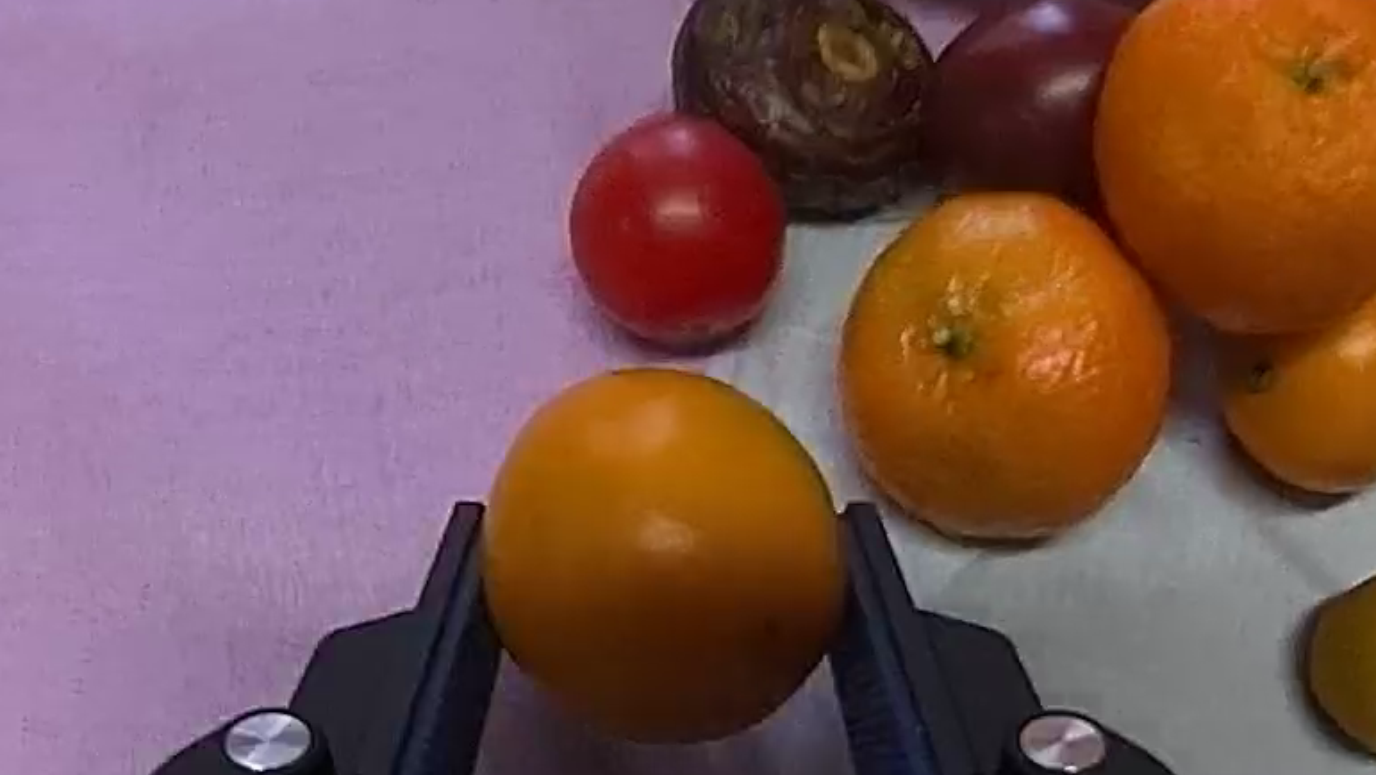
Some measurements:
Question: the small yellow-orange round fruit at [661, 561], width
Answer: Something like 3.5 cm.

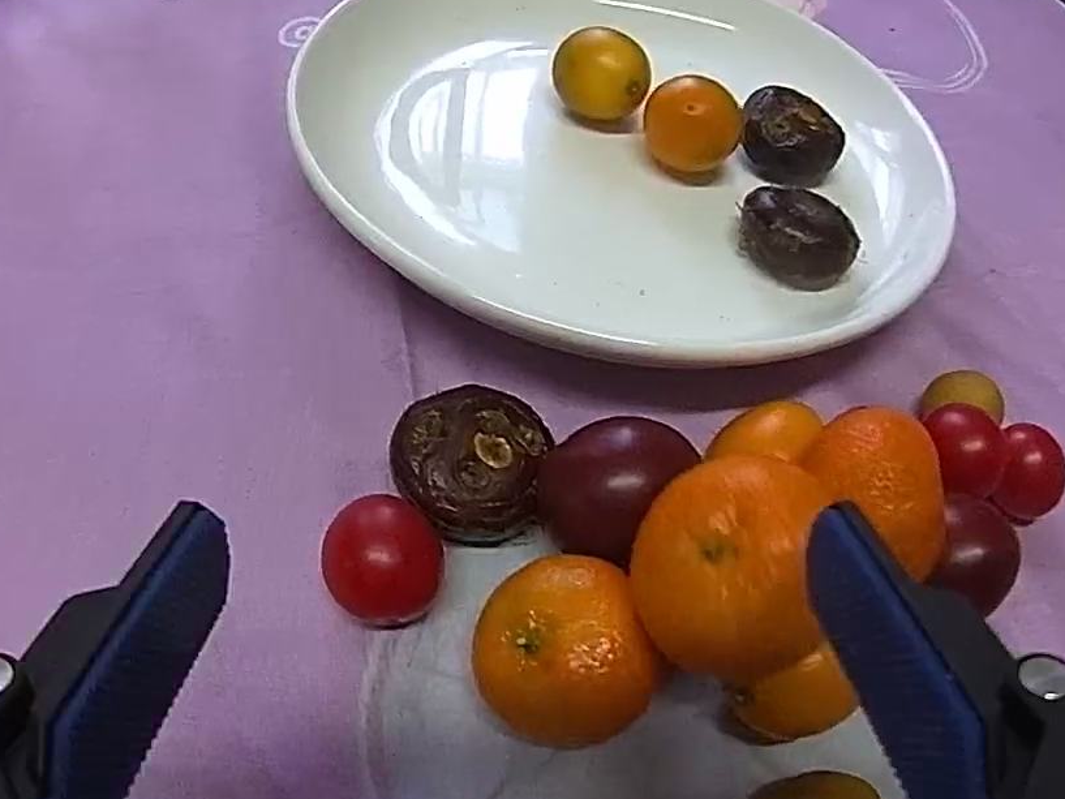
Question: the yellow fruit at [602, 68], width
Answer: Something like 3.8 cm.

